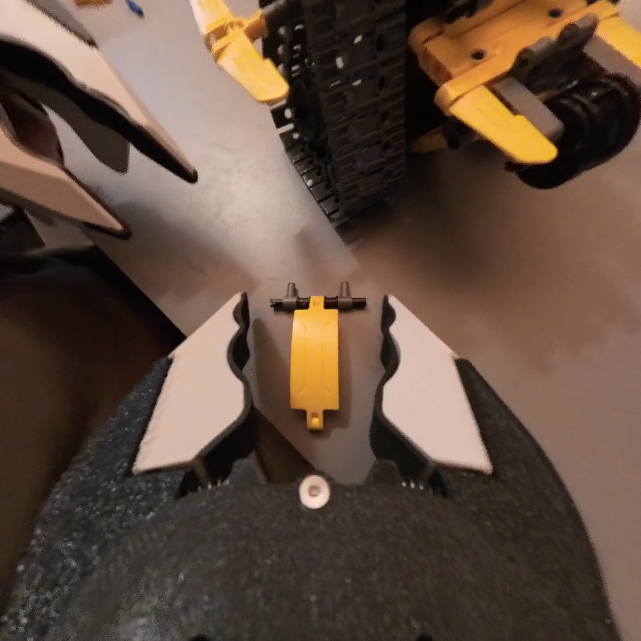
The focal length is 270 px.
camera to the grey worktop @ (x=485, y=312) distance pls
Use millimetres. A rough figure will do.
147mm

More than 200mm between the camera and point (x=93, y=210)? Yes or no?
no

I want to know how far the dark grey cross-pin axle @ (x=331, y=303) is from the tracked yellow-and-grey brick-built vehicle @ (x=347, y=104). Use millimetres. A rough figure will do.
90mm

